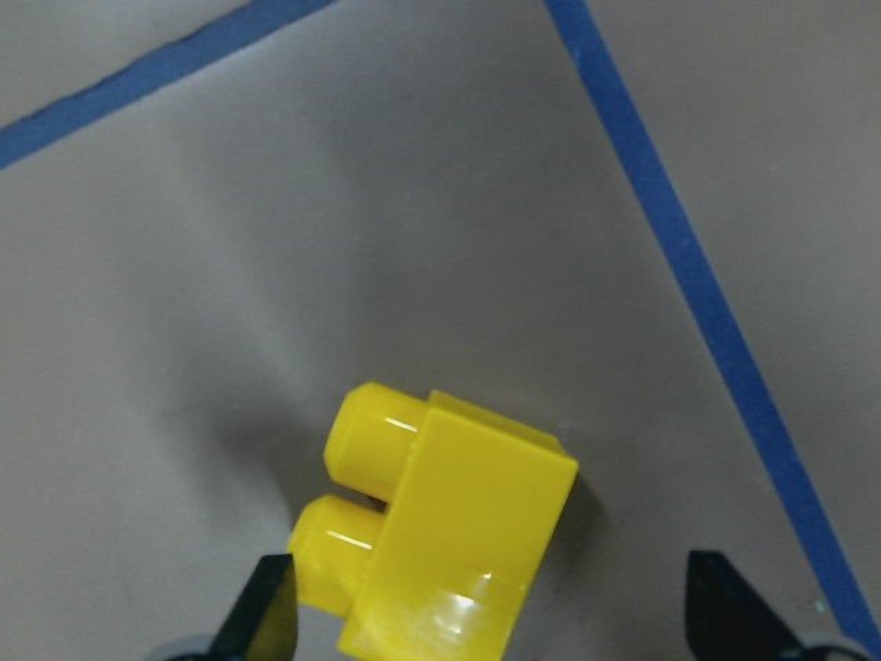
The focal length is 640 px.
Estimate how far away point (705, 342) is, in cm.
16.8
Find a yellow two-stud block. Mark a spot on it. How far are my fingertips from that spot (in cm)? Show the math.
Where the fingertips would meet: pixel (493, 561), depth ≈ 16.0 cm
Yellow two-stud block: pixel (427, 577), depth ≈ 14.0 cm
Ahead = object depth - fingertip depth = 14.0 - 16.0 = -2.0 cm
Right of the fingertips ≈ -1.6 cm
Down from the fingertips ≈ -0.4 cm
Straight-line distance = √(ahead² + right² + down²) = √((-2.0)² + (-1.6)² + (-0.4)²) = 2.6 cm
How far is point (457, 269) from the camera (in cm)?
16.5
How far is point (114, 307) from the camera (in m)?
0.164
